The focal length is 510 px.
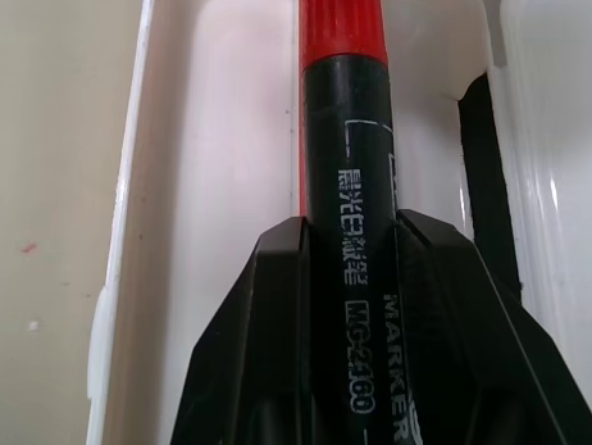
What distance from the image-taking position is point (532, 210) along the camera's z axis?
0.414ft

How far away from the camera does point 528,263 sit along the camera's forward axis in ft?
0.41

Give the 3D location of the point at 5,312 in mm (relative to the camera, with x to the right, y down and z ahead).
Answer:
(-61, 19, 109)

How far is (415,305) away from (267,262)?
0.078 feet

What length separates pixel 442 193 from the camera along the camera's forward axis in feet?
0.46

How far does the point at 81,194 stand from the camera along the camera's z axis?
118 mm

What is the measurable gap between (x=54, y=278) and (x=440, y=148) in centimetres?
10.4

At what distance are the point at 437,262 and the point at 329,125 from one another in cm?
3.4

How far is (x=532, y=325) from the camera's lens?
67 millimetres

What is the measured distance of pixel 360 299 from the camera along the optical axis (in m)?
0.08

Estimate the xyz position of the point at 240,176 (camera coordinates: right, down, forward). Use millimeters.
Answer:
(-14, -12, 126)

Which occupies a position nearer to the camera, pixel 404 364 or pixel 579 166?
pixel 404 364

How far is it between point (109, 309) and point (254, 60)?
74 mm

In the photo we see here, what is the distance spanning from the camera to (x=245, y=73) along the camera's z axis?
134 mm

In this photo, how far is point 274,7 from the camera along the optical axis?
0.463 feet

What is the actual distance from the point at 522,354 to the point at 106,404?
7.6 centimetres

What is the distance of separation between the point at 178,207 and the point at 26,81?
50 mm

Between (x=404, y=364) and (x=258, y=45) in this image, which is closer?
(x=404, y=364)

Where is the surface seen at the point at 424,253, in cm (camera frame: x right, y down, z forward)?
(2.0, 0.5, 7.9)

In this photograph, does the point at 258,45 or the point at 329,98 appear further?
the point at 258,45

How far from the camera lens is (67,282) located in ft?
0.37
